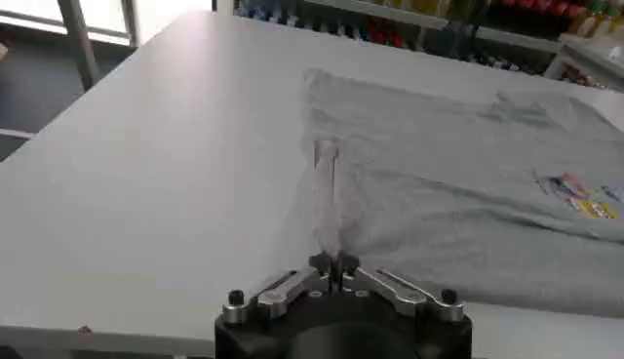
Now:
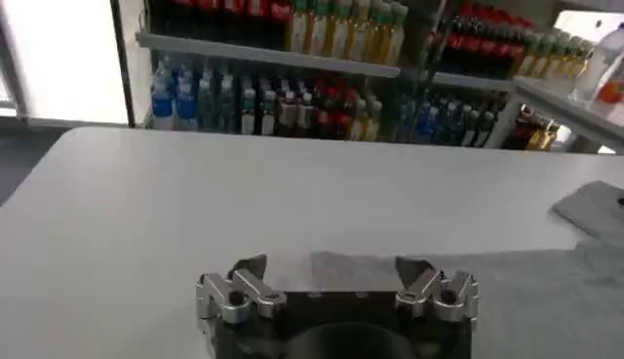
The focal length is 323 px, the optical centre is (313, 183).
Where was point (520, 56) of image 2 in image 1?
[581, 15]
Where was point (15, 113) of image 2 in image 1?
[128, 43]
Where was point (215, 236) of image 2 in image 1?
[260, 59]
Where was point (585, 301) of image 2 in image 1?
[471, 124]
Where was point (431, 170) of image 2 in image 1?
[414, 64]
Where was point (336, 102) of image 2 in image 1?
hidden
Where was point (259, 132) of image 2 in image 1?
hidden
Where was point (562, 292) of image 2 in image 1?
[459, 119]
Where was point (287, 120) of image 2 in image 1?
hidden
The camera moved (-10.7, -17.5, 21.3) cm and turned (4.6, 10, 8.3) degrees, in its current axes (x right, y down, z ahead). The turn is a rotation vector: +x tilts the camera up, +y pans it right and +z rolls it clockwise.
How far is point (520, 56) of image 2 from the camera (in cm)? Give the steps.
Same point in image 1: (581, 15)
Lens distortion: small
Without the rotation = (581, 15) rotated by (-4.6, -10, -8.3) degrees = (469, 35)
Disparity in x = 469 - 520 = -51 px
Pixels from centre = 469 - 313 = 156 px
Depth = (focal length · move right - pixels from centre · move ahead) / disparity = (323 · (-10.7) - 156 · 21.3) / (-51) = (-3456.1 - 3322.8) / (-51) = -6778.9 / (-51) = 132.9 cm
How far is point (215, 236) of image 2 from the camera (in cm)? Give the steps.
Same point in image 1: (260, 59)
Lens distortion: small
Without the rotation = (260, 59) rotated by (-4.6, -10, -8.3) degrees = (186, 96)
Disparity in y = 96 - 236 = -140 px
Pixels from centre = 96 - 183 = -87 px
Depth = (focal length · move down - pixels from centre · move ahead) / disparity = (323 · (-17.5) - (-87) · 21.3) / (-140) = (-5652.5 - (-1853.1)) / (-140) = -3799.4 / (-140) = 27.1 cm
